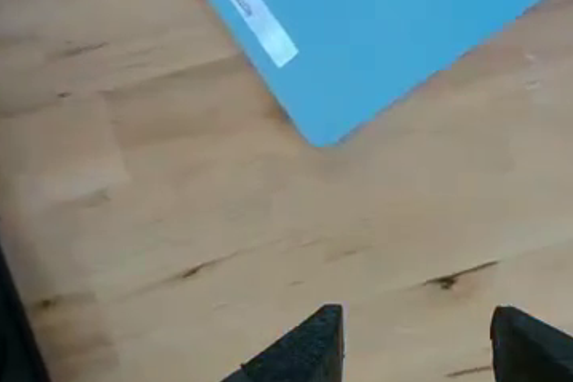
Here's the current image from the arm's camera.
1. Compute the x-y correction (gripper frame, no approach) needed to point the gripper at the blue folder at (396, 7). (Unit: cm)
right: 0.9 centimetres, up: 7.3 centimetres
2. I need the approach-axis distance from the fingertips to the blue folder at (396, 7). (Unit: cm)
17.0 centimetres
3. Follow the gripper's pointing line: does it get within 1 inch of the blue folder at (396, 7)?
no
